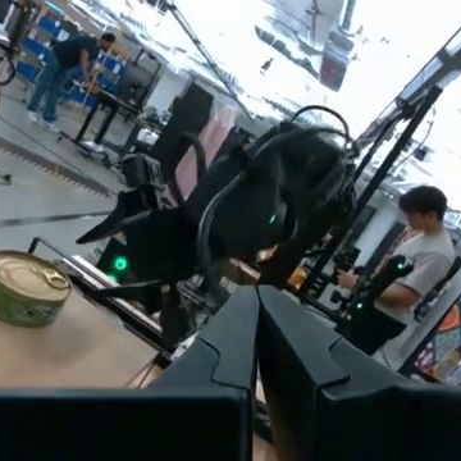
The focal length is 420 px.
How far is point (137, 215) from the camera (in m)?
0.341
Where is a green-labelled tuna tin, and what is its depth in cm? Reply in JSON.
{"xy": [23, 288], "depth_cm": 39.2}
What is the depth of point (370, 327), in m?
1.903
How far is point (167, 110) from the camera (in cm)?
517.1
